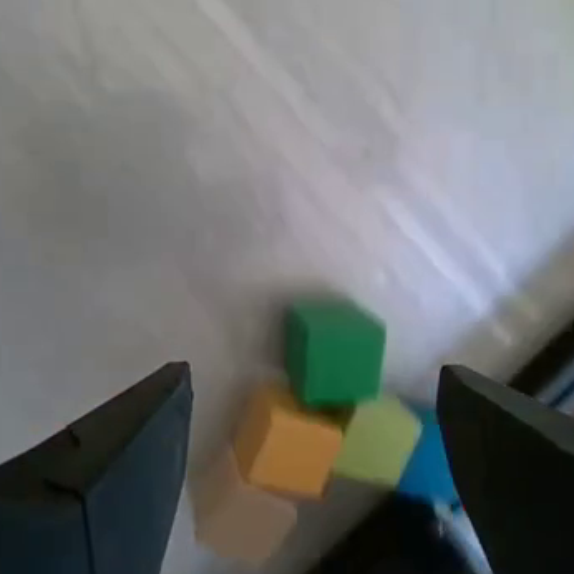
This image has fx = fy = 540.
Query: How much should the end effector move right or left, up or down, and forward or back to get to the tan-and-orange block near (287, 440)? Reply in plain English.
Result: The arm brings its fingertips to the tan-and-orange block near (287, 440) by translating the gripper 0 in to the left, 2 in down and 3 in forward.
Query: Lateral offset direction of the green block near (335, 334) relative to the TCP: left or right? Reply in plain English.
Result: To line up with the green block near (335, 334), the gripper must shift right.
Query: Work out how much the end effector should move sideways and vertically to point at the tan block near (243, 516). Reply in plain English.
Result: Getting the TCP in line with the tan block near (243, 516) takes 1 in to the left and 4 in down.
Query: How does the arm need to move the fingertips, in the gripper frame, to reach the light-blue block near (427, 483)? Reply in plain English.
Result: Reaching the light-blue block near (427, 483) means the fingers travel 2 in to the right, 4 in down and 4 in forward.
Query: how far forward must the claw go to be level with the green block near (335, 334)
Reply in plain English.
Result: For the fingertips to be even with the green block near (335, 334), the arm must advance 3 in.
Query: Let me know the depth of the tan block near (243, 516). Reply in plain English.
Result: The tan block near (243, 516) lies at roughly 8 in from the camera.
